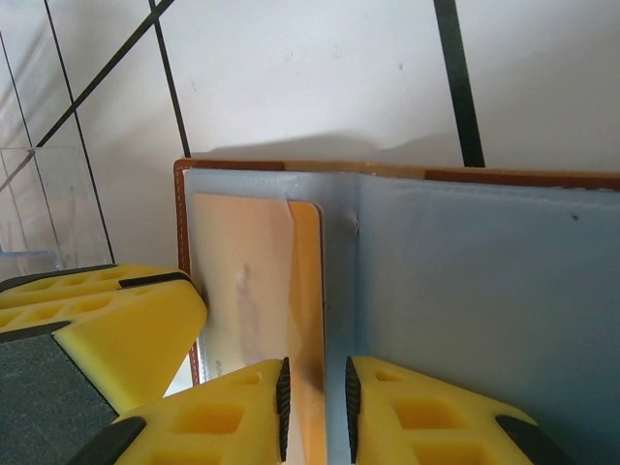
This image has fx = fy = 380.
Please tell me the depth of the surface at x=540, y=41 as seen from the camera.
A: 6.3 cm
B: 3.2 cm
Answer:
A
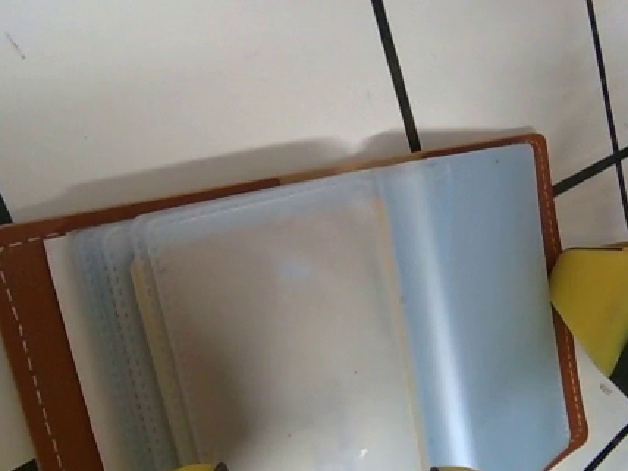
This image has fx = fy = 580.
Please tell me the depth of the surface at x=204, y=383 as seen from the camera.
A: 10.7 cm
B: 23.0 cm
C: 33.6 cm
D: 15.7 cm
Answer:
A
